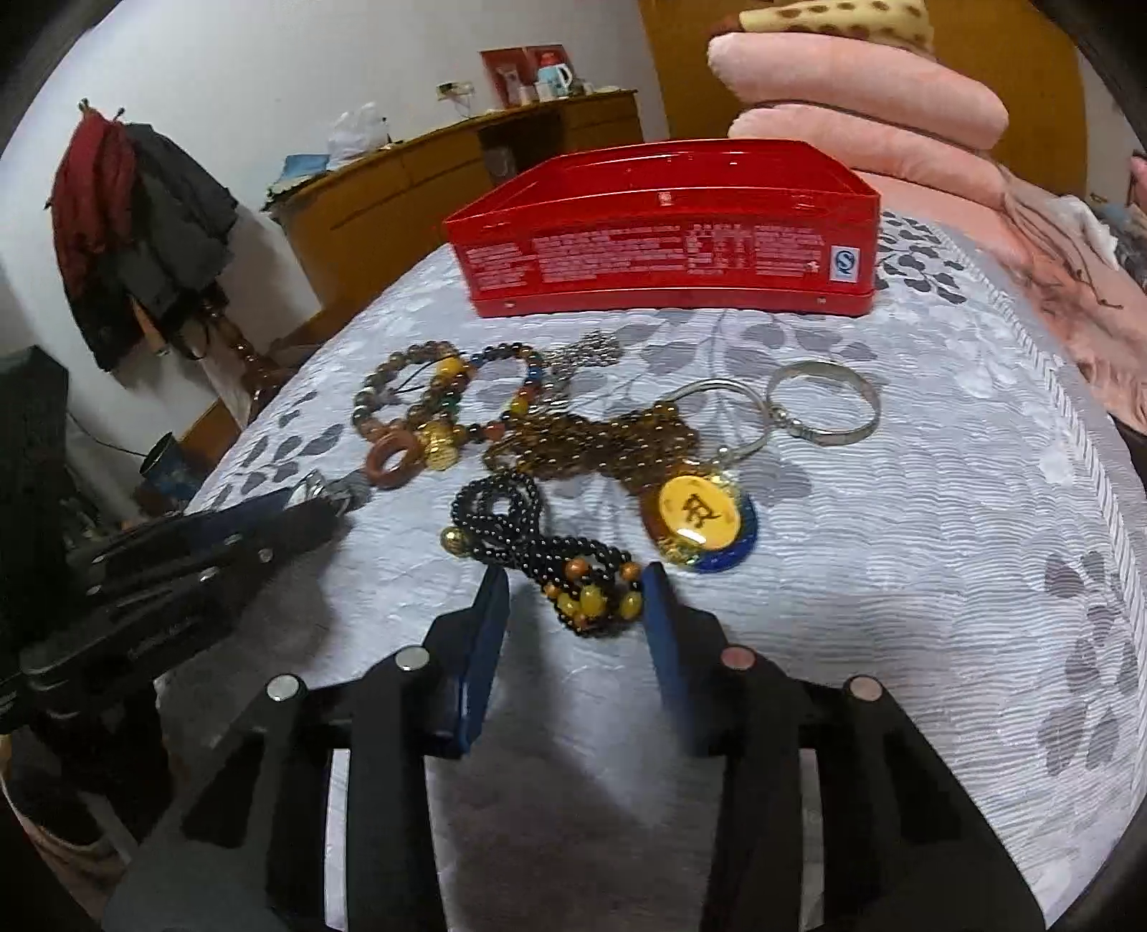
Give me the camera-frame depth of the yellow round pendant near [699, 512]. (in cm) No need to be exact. Estimated at 13 centimetres.
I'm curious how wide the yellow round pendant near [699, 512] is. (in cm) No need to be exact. That'd be about 3 centimetres.
